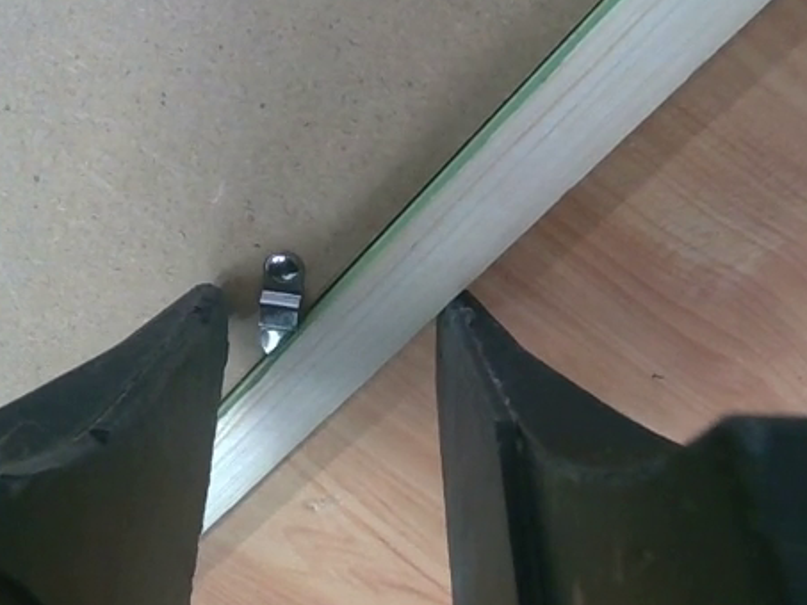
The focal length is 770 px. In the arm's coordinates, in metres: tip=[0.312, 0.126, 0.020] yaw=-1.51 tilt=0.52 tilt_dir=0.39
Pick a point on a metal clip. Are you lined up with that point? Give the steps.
Metal clip: pixel (282, 294)
Where the gripper would land: (320, 306)
Gap right in the image ≈ -0.007 m
Gap up in the image ≈ 0.004 m
Image right, in the arm's axes = (cos(yaw), sin(yaw)) = (cos(-1.51), sin(-1.51)) = (0.061, -0.998)
Image up, in the arm's axes = (-sin(yaw), cos(yaw)) = (0.998, 0.061)
Move = gap right × image right + gap up × image up = -0.007 × (0.061, -0.998) + 0.004 × (0.998, 0.061) = (0.004, 0.007) m
Goal = tip + move = (0.312, 0.126) + (0.004, 0.007) = (0.316, 0.133) m
Length of the move = √(0.004² + 0.007²) = 0.008 m
Lined up (within 0.02 m)? 0.008 < 0.02, so yes
